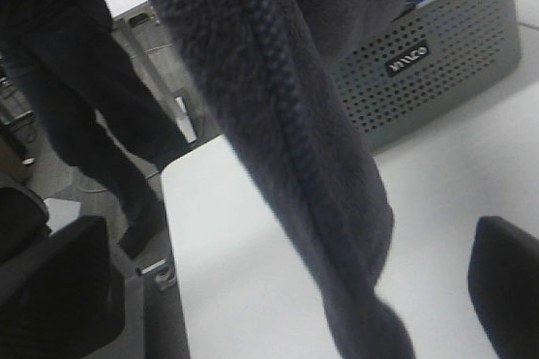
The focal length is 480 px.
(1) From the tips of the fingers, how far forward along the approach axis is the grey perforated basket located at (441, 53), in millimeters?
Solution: 390 millimeters
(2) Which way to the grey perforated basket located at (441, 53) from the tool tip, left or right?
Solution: right
